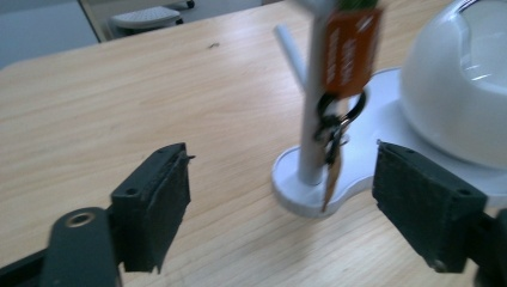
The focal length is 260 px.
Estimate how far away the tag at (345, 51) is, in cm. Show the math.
Real size ≈ 2.3 cm
Edges: (324, 48), (374, 56)
Size in the image = √((374 - 324)² + (56 - 48)²) = 51 px
Distance from the camera = focal length · real size / size in the image = 260 · 2.3 / 51 = 11.7 cm
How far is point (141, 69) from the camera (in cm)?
33.4
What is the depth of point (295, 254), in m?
0.171
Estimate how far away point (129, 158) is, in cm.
23.3
